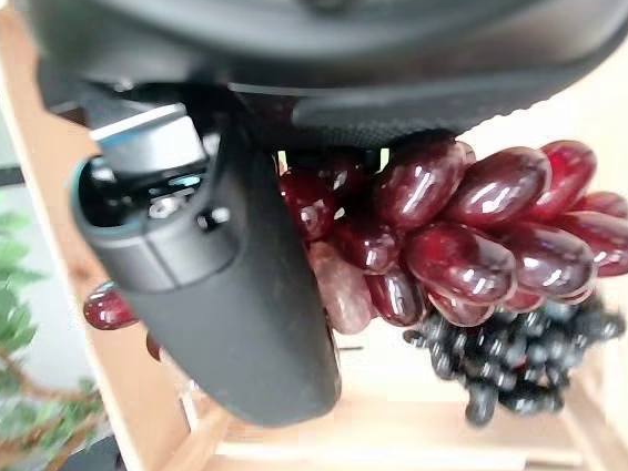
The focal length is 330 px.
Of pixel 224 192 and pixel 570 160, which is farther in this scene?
pixel 570 160

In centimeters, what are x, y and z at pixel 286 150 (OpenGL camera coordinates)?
(-0.7, 2.1, -8.5)

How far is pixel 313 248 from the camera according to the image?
0.318ft

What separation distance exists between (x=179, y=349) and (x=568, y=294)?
95 millimetres

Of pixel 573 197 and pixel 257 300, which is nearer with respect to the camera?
pixel 257 300

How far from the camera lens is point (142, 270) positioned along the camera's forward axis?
0.053 meters

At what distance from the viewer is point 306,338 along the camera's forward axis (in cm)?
7.8

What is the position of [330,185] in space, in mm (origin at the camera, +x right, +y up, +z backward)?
(5, 15, -102)

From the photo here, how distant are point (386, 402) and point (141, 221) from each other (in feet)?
1.029

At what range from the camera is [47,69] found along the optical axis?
5.1cm

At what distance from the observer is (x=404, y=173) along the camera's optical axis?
82 millimetres

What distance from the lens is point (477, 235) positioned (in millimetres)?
83

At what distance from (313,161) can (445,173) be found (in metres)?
0.037

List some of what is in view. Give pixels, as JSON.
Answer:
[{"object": "red grapes", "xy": [461, 229]}]

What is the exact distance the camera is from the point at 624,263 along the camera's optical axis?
93mm

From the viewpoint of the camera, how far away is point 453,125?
0.230 feet

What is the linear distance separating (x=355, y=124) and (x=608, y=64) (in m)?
0.233

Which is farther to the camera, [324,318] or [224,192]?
[324,318]
